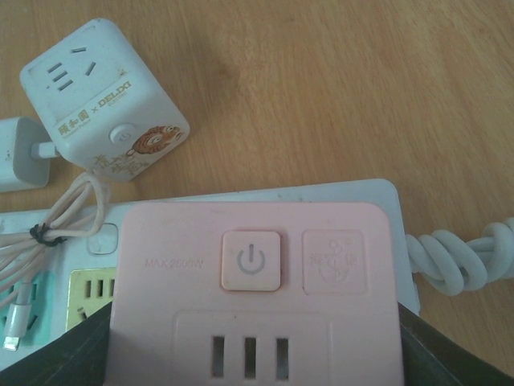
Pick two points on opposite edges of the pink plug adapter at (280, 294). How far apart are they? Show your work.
True size ≈ 5.9 cm
Edges: (115, 294), (395, 294)
Size in pixels = 395 - 115 = 280 px
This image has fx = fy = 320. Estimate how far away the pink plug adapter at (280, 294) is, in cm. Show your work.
Depth = focal length * true size / size in pixels = 320 * 5.9 / 280 = 6.7 cm
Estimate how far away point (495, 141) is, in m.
0.173
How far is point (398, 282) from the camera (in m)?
0.133
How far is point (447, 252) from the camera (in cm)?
13.9
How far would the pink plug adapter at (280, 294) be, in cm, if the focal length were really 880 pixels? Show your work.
Depth = focal length * true size / size in pixels = 880 * 5.9 / 280 = 18.5 cm
